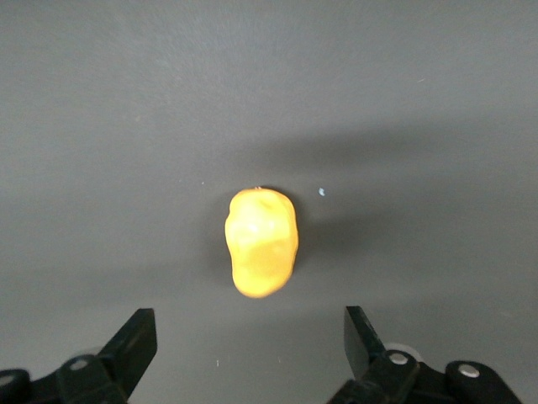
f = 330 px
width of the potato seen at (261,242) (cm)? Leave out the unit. 6
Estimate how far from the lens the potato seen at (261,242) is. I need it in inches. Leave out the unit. 10
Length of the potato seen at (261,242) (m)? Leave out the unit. 0.09
